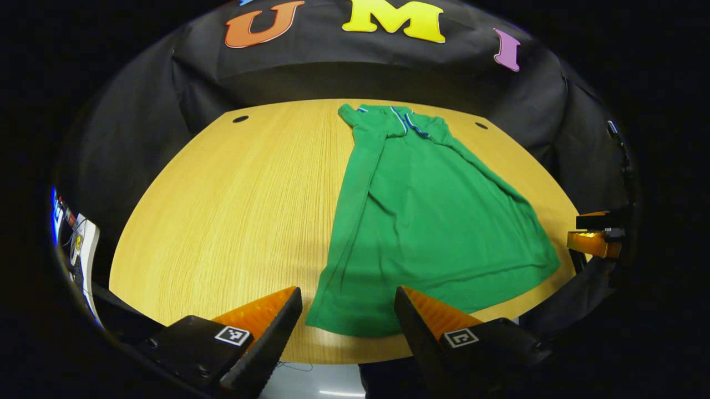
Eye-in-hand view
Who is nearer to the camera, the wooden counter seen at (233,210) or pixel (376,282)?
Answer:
Pixel (376,282)
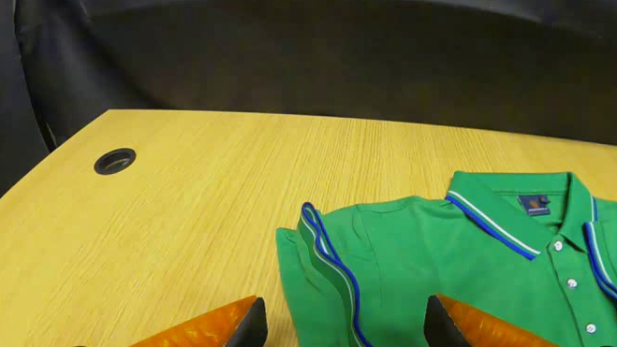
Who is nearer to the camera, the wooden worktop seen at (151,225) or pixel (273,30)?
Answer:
The wooden worktop seen at (151,225)
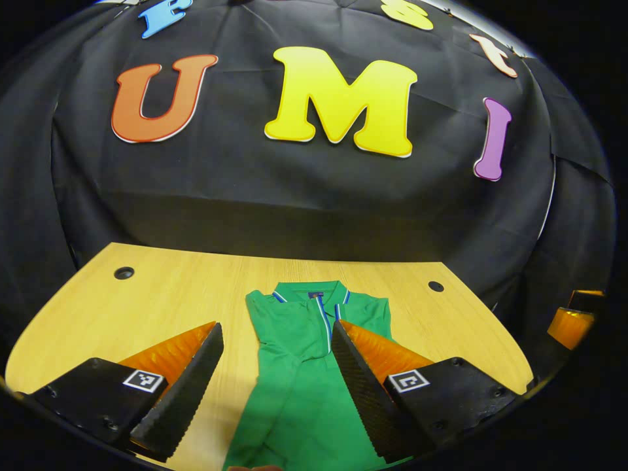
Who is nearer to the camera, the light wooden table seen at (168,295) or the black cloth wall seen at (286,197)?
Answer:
The light wooden table
